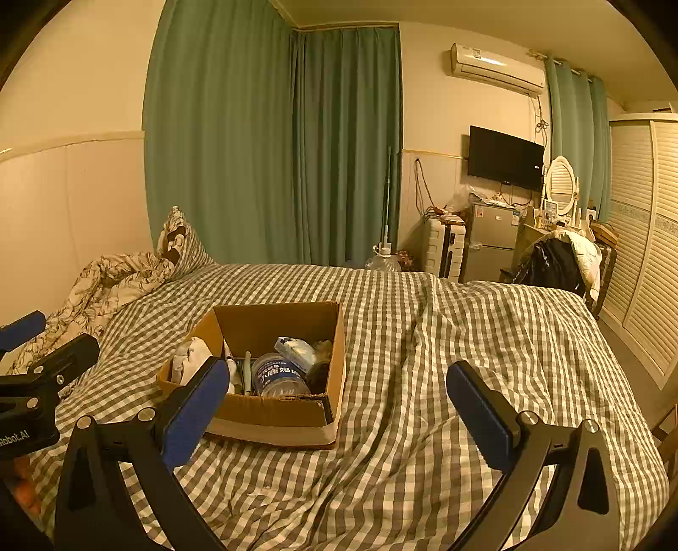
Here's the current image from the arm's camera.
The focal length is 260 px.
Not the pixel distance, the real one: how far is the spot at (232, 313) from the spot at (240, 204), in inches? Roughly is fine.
Approx. 46 in
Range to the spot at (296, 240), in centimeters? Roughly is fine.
Approx. 241 cm
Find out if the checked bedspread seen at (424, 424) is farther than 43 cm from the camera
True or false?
False
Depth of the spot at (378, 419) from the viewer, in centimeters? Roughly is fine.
Approx. 30 cm
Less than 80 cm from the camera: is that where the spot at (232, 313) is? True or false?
True
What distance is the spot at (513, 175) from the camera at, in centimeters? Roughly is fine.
Approx. 171 cm
